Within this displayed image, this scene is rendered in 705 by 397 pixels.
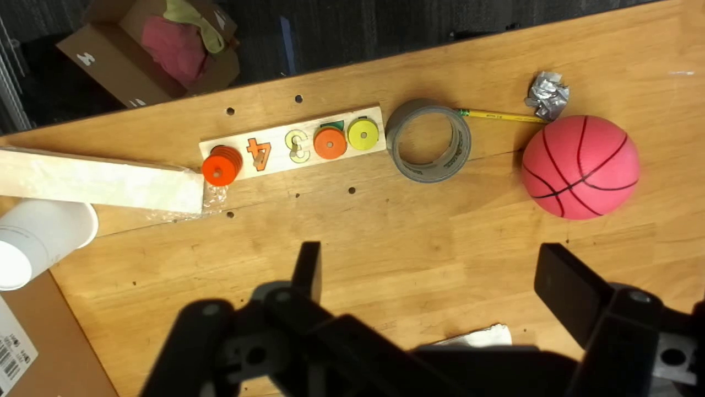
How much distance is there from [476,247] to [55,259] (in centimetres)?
50.9

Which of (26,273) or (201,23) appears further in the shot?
(201,23)

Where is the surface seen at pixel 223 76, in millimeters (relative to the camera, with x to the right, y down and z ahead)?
(-381, -363, 1180)

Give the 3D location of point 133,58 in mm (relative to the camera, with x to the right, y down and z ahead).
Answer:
(-559, -361, 1020)

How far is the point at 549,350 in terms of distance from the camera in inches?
25.75

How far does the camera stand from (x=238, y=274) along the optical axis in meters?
0.552

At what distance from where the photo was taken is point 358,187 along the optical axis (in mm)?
515

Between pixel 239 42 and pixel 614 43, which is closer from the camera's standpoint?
pixel 614 43

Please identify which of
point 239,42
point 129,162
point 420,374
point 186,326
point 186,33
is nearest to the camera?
point 420,374

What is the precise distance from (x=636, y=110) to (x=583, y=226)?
0.165 meters

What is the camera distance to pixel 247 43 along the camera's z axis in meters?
1.254

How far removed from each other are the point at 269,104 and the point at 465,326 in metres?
0.436

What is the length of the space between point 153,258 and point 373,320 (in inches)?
12.50

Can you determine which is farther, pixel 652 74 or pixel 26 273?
pixel 652 74

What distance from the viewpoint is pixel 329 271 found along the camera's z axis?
0.563 meters

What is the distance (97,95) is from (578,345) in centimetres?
137.2

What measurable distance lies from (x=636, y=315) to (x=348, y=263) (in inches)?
18.41

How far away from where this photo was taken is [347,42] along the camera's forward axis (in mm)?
1277

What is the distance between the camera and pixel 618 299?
11.4cm

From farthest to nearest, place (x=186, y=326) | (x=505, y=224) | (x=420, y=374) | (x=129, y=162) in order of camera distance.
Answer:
(x=505, y=224) → (x=129, y=162) → (x=186, y=326) → (x=420, y=374)

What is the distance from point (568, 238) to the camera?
1.880 feet

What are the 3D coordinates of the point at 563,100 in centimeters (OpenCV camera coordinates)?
(24.6, -11.9, 47.6)

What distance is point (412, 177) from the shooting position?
0.471m
